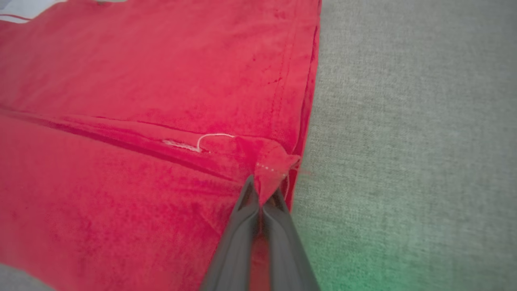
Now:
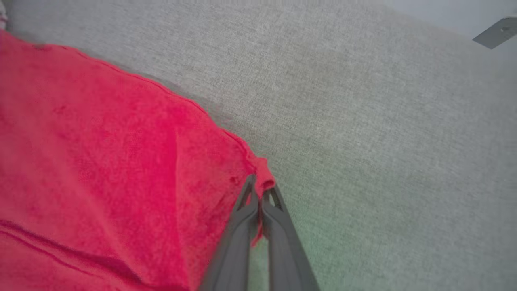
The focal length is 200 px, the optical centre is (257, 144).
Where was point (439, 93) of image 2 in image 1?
[446, 19]
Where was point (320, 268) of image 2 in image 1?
[370, 224]
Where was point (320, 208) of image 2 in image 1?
[348, 149]
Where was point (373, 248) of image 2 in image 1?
[437, 186]
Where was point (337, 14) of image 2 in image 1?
out of view
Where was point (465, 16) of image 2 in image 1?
out of view
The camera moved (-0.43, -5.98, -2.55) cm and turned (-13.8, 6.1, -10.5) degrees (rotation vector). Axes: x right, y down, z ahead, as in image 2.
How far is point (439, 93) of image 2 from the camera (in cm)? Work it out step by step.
Match in image 1: (446, 19)
Lens distortion: too large to triangulate
Depth by eye ≈ 16.0 cm
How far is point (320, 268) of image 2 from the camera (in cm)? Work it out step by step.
Match in image 1: (370, 224)
Lens distortion: small
With the camera's turn undone = (370, 224) rotated by (13.8, -6.1, 10.5) degrees = (327, 185)
Disparity in y = 185 − 268 = -83 px
Pixels from centre = 185 − 144 = 41 px
Depth = (focal length × move down − pixels from centre × move ahead) / disparity = (200 × (-5.98) − 41 × (-2.55)) / (-83) = (-1196 − (-104.55)) / (-83) = -1091.45 / (-83) = 13.2 cm
